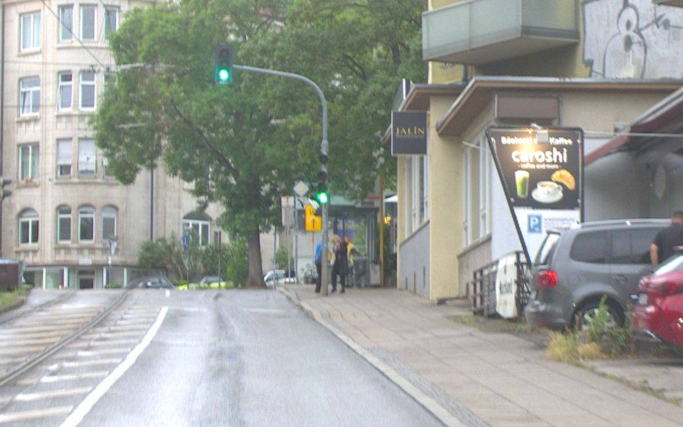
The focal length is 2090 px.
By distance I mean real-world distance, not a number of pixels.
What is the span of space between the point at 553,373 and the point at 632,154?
720 inches

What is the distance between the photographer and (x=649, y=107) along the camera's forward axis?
40.5 m

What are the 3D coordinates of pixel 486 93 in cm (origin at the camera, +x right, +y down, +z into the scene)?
(290, -237, 4185)

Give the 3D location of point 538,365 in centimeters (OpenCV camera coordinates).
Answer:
(228, 175, 2418)

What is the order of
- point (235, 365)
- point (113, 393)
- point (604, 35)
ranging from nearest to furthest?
1. point (113, 393)
2. point (235, 365)
3. point (604, 35)

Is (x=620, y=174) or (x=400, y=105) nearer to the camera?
(x=620, y=174)

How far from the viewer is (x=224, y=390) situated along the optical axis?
19698 mm

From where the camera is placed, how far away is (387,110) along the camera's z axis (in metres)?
56.9

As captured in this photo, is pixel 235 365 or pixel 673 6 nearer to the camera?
pixel 235 365

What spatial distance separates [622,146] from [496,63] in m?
11.1

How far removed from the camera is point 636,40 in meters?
43.3

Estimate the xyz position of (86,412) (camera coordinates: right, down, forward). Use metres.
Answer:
(-2.09, 1.62, 17.12)

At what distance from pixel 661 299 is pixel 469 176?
23.4 m

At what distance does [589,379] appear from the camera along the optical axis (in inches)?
860

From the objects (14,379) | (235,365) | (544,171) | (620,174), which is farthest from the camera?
(620,174)

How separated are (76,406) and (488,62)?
31.0 metres

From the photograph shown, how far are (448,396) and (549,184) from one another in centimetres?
1327

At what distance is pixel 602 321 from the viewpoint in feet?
89.1

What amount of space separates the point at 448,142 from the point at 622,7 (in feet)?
25.5

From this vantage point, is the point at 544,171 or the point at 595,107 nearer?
the point at 544,171

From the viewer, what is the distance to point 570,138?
32.7 meters

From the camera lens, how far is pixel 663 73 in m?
42.5

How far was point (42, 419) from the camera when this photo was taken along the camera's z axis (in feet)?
53.4
